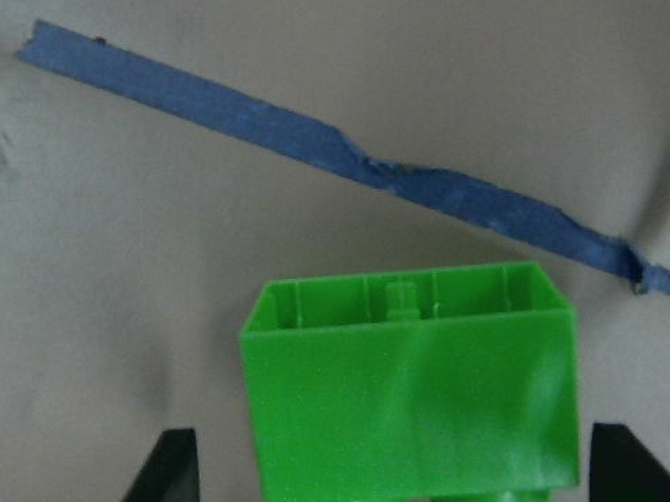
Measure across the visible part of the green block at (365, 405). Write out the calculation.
Physical size ~ 6.1 cm
Edges: (252, 409), (575, 400)
Apparent size = sqrt((575 - 252)**2 + (409 - 400)**2) = 323 px
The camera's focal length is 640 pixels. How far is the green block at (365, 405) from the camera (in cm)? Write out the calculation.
Distance = focal length * physical size / apparent size = 640 * 6.1 / 323 = 12.1 cm
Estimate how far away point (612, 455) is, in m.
0.133
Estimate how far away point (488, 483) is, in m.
0.123
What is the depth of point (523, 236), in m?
0.147
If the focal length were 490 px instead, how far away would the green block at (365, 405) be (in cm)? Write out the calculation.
Distance = focal length * physical size / apparent size = 490 * 6.1 / 323 = 9.3 cm
